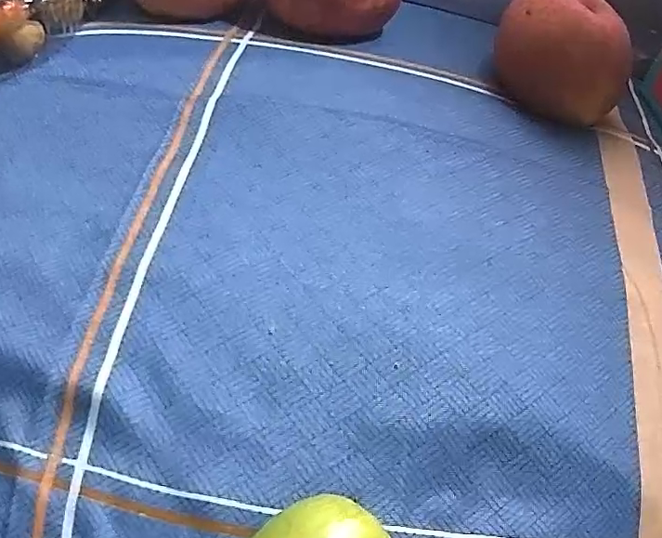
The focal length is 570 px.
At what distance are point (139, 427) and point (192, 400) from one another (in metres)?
0.02

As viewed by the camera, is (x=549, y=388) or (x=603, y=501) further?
(x=549, y=388)

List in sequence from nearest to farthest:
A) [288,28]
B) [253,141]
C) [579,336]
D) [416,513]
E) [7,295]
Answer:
[416,513], [7,295], [579,336], [253,141], [288,28]

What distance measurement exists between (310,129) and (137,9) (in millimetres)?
144

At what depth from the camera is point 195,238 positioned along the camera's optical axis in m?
0.21

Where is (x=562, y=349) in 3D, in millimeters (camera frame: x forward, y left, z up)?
(203, -88, -28)

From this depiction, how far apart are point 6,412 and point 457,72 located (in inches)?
10.55

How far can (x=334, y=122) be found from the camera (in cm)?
25.6

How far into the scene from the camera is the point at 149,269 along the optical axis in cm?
20.1

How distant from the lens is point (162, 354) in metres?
0.18

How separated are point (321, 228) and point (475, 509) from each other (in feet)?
0.39

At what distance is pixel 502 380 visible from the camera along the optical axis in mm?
190

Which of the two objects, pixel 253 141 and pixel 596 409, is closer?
pixel 596 409

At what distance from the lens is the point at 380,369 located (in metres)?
0.19

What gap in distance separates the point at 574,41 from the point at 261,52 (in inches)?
6.12

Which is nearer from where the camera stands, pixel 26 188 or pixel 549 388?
pixel 549 388

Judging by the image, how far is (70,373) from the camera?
0.568 ft

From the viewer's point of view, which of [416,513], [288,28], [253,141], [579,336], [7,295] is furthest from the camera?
[288,28]

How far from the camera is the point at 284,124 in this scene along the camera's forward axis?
0.822 feet

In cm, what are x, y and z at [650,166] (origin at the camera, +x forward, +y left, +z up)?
(28.0, -17.6, 6.4)

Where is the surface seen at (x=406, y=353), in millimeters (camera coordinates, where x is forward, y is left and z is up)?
(193, -26, -29)

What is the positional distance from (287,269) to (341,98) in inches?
4.05

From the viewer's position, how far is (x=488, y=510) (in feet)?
0.55
